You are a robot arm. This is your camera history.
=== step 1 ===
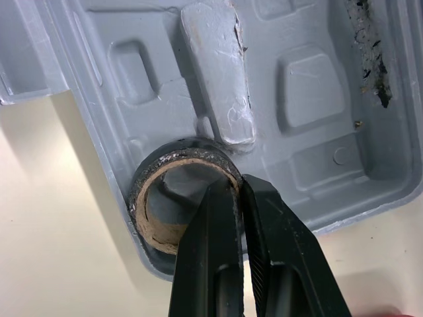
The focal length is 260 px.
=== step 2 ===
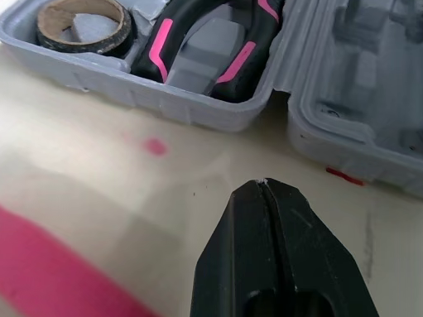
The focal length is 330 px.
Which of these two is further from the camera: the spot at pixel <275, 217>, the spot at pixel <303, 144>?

the spot at pixel <303, 144>

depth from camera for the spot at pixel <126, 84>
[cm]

approx. 12.9cm

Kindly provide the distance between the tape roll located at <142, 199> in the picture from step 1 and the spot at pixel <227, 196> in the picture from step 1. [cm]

approx. 3.2cm

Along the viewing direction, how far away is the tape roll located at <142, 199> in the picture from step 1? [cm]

approx. 9.2cm

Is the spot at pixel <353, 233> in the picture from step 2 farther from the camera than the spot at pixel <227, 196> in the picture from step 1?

yes

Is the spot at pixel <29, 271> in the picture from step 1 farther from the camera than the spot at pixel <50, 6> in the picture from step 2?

no

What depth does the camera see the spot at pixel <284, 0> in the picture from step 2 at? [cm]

approx. 16.3cm

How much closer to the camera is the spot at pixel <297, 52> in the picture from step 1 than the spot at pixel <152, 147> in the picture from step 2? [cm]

3.0cm

